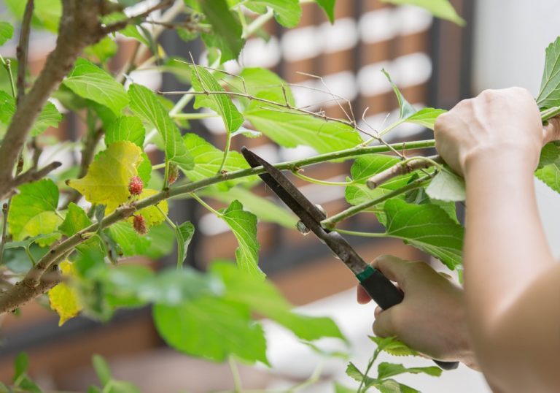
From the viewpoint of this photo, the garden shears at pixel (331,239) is 84.7 cm away.
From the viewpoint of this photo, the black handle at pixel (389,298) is 82.8 cm away.
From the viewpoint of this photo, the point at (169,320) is 64.0 cm away.
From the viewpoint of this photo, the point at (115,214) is 84.9 cm away.
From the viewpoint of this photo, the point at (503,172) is 73.4 cm away.
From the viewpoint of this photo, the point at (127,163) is 86.6 cm away.
